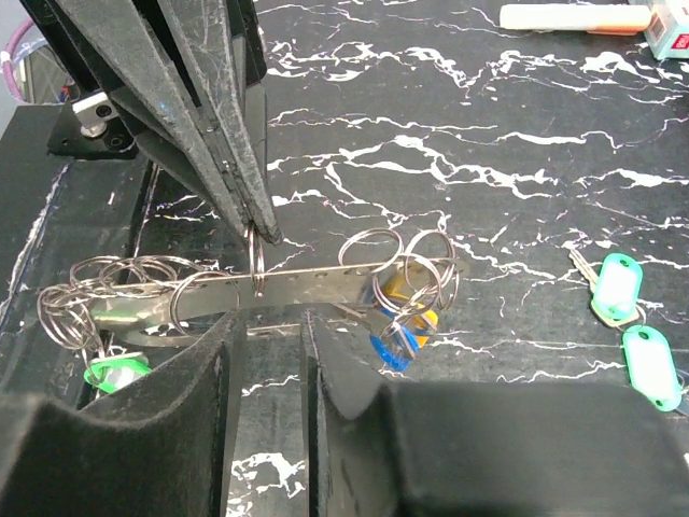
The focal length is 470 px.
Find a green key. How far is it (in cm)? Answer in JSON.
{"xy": [647, 350], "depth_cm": 25.7}
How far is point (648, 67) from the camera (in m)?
0.380
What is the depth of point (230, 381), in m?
0.124
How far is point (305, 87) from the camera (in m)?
0.384
